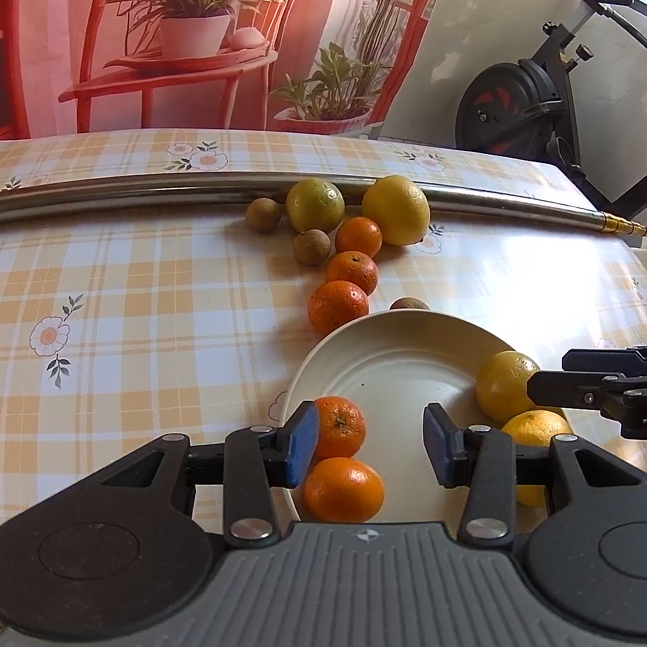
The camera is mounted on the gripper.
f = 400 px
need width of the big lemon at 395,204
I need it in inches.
2.4 inches
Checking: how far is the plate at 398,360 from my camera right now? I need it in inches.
10.5 inches
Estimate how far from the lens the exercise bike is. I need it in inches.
43.9 inches
